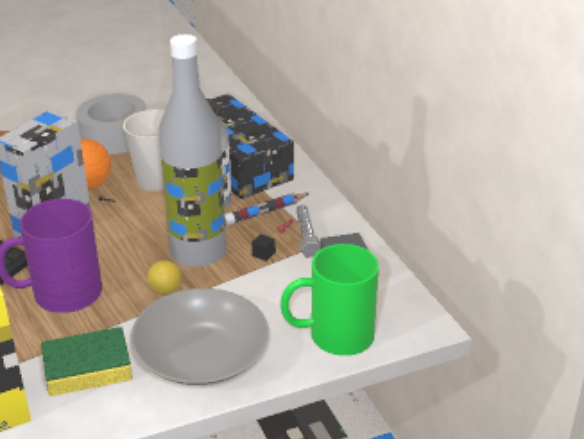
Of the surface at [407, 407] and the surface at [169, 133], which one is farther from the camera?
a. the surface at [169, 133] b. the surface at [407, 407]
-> b
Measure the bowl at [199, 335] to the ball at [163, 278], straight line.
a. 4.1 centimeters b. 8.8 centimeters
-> b
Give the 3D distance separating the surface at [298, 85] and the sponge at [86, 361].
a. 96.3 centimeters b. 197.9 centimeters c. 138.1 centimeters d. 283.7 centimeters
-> a
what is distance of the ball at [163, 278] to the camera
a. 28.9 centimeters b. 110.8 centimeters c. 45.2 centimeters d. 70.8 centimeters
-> b
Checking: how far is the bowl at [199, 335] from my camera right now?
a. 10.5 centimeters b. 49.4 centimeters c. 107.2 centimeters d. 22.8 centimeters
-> c
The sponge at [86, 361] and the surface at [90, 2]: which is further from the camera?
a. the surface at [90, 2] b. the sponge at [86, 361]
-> a
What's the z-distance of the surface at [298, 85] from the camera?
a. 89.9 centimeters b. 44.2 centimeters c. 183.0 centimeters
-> c
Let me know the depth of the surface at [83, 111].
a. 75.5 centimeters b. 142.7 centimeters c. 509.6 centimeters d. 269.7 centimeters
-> b
